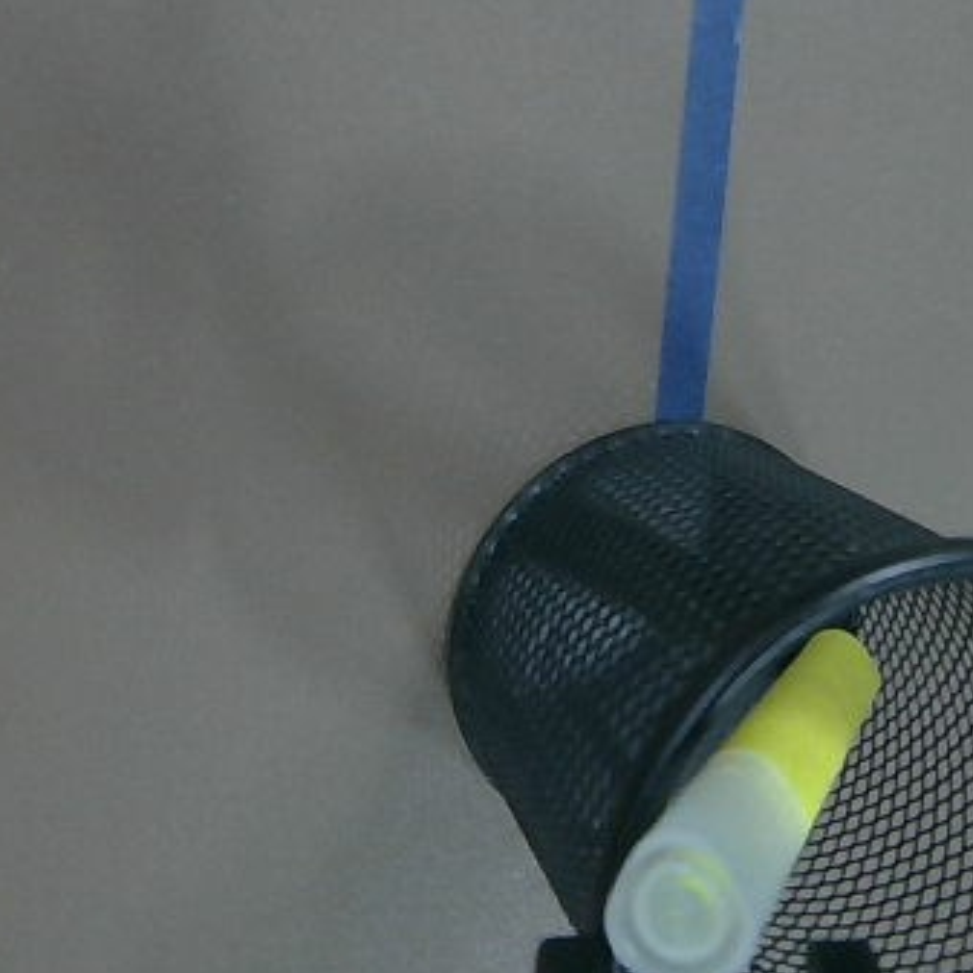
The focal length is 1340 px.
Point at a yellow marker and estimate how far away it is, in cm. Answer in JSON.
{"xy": [703, 882], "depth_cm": 14.1}
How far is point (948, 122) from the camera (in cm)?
26.4
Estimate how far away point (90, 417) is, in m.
0.219
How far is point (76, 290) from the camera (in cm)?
21.6
